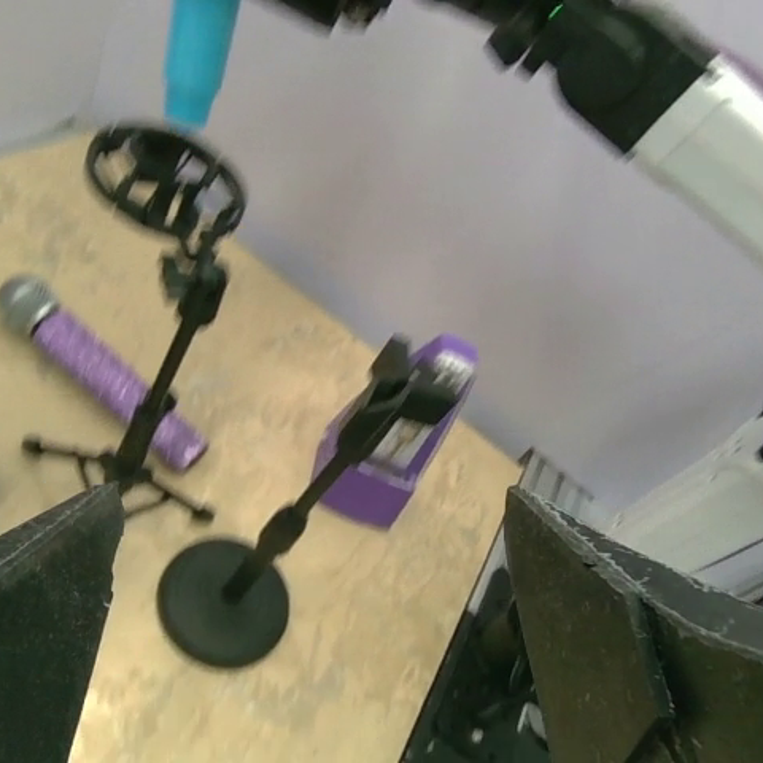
the depth at the blue microphone (cm)? Answer in a sentence. -> That's 34.1 centimetres.
What's the straight-line gap from fingertip to the round-based stand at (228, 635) (cm)? Tell me briefly. -> roughly 42.7 centimetres
From the wrist camera, does the blue microphone show up left or right of the gripper? Tell me briefly. -> Confirmed: left.
